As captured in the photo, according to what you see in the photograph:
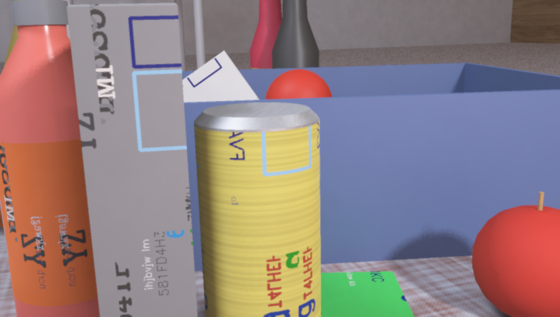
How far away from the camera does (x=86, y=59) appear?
200 millimetres

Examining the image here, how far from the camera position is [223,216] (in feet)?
0.73

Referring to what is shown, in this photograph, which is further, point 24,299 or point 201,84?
point 201,84

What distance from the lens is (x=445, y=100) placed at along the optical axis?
38.4cm

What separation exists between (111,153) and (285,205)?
0.227ft

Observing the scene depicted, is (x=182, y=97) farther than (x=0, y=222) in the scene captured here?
No

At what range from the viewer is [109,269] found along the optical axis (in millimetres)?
218

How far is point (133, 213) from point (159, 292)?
0.113 feet

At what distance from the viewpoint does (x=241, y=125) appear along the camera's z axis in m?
0.21

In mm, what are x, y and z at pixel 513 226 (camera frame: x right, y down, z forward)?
(128, 37, 305)

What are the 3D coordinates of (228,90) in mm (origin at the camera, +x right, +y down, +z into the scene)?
(-40, -52, 432)

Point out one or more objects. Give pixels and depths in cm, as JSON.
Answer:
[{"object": "bottle", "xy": [44, 170], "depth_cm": 30.2}]

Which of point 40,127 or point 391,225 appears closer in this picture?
point 40,127

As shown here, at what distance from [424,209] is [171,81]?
0.822 feet

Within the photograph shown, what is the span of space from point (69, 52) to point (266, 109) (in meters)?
0.14

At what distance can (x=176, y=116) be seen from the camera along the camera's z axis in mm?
210

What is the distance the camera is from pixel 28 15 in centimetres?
30.2

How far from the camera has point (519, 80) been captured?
0.55 m
